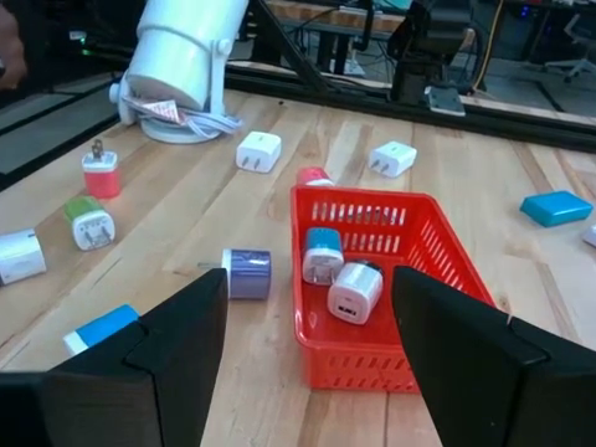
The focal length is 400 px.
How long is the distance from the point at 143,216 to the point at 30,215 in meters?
0.096

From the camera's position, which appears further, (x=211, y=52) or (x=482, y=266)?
(x=211, y=52)

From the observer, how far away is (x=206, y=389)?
86mm

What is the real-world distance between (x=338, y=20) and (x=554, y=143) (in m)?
1.122

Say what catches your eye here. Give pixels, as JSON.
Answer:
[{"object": "red tray", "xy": [422, 265]}]

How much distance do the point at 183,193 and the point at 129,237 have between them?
81 mm

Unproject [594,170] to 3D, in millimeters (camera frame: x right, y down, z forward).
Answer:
(387, -69, 541)

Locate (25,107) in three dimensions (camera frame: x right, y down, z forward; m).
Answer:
(-1.770, -0.754, 2.527)

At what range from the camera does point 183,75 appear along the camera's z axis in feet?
1.412

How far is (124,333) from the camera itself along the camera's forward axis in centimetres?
6.9

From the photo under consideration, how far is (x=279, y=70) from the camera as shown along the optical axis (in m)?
0.710

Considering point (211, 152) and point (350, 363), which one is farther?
point (211, 152)

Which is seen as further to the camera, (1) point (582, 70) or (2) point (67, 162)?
(1) point (582, 70)

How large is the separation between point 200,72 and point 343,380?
0.359 meters

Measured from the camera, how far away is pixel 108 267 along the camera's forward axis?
301mm

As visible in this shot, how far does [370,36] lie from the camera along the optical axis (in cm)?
146.9

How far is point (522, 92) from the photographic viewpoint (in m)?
3.400

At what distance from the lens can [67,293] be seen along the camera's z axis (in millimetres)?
276
